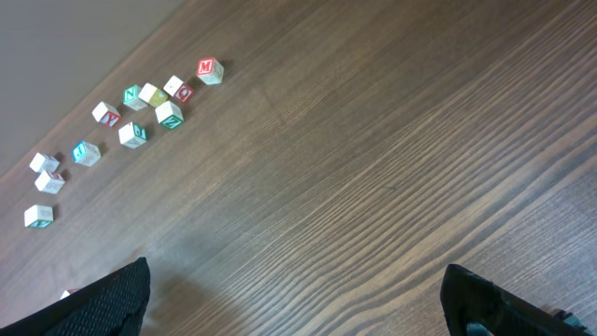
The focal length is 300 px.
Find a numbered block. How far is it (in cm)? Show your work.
Location: (210, 69)
Edge pixels: (197, 71), (223, 71)
Size in pixels = 223 - 197 = 26 px
Real size ~ 4.1 cm
Distance = focal length * real size / size in pixels = 300 * 4.1 / 26 = 47.3 cm
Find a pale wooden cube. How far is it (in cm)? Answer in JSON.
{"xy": [38, 214], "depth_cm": 52.7}
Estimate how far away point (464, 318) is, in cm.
8.3
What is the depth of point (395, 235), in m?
0.353
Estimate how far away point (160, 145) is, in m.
0.510
